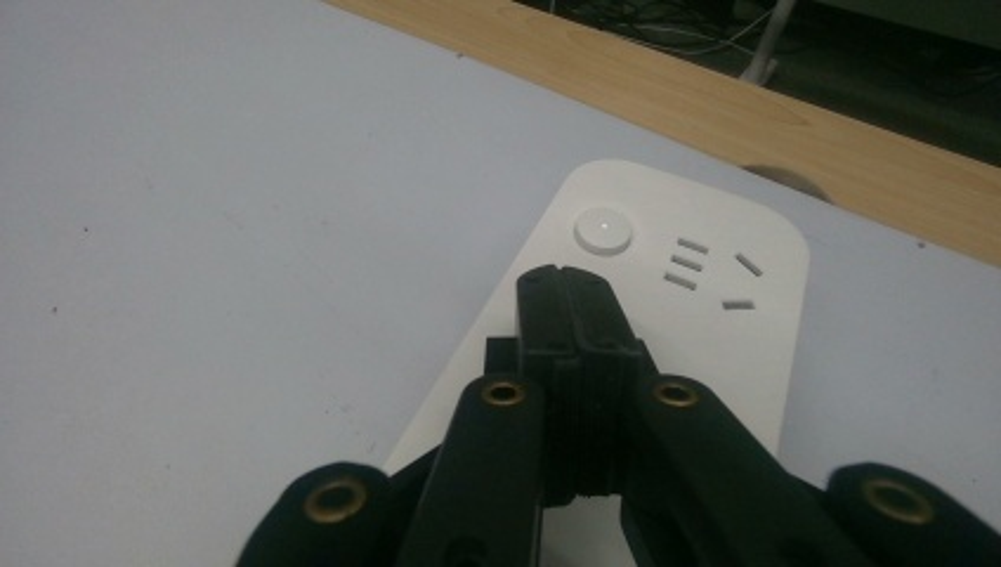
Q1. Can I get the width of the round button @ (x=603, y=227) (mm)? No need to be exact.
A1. 15 millimeters

